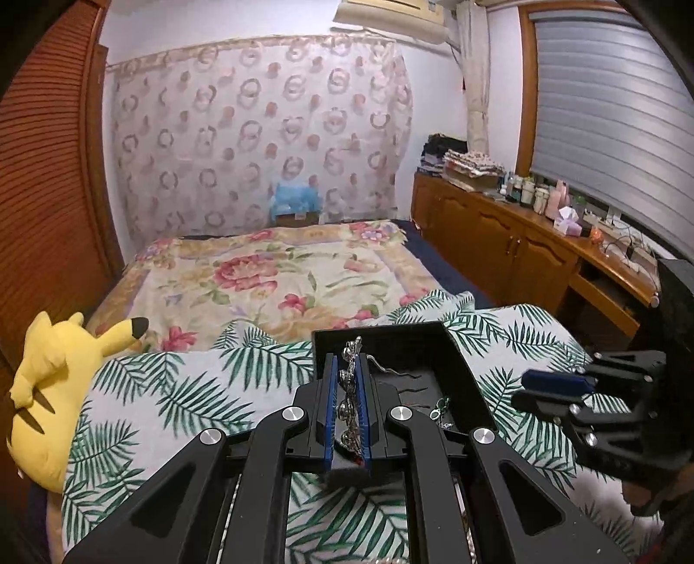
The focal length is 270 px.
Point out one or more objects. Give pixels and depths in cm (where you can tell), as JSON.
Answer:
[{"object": "yellow plush", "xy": [52, 391]}, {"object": "silver hair comb", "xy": [350, 391]}, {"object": "floral bed", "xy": [269, 278], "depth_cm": 96.6}]

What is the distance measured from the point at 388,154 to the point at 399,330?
6.507ft

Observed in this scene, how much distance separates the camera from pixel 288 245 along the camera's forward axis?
120.0 centimetres

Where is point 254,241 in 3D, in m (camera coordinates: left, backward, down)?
(0.448, -1.224, -0.264)

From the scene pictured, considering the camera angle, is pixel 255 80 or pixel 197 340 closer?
pixel 197 340

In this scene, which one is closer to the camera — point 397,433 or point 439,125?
point 397,433

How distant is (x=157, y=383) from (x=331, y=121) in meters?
1.973

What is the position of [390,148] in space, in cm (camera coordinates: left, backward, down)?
(-33.9, -183.1, -113.9)

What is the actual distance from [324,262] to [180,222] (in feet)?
4.574

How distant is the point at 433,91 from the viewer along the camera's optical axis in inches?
64.05

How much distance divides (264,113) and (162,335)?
5.320 feet

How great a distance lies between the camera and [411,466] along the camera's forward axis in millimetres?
60

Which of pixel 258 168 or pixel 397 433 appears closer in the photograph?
pixel 397 433

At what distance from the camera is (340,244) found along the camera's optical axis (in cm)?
122.0

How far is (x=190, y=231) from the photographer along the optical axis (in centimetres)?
176.0

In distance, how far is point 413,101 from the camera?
1.664 m

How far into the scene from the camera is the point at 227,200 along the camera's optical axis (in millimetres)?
1743

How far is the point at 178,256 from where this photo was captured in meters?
1.055
